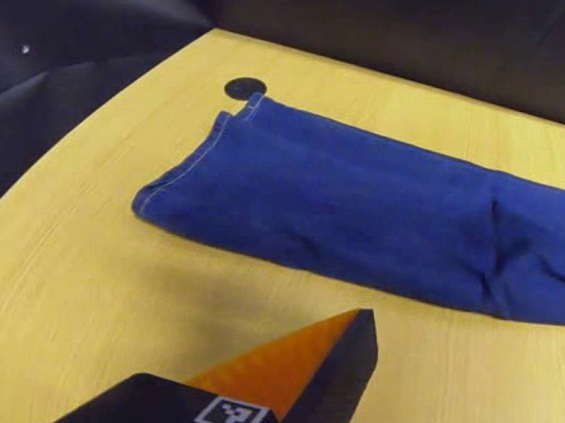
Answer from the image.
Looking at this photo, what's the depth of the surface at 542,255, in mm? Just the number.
360

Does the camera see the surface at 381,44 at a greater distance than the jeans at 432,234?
yes

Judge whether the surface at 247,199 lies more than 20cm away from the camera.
yes

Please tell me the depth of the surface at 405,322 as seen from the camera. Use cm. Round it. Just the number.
33

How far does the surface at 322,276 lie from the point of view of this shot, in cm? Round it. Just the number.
36

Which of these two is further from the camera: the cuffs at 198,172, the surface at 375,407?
cuffs at 198,172

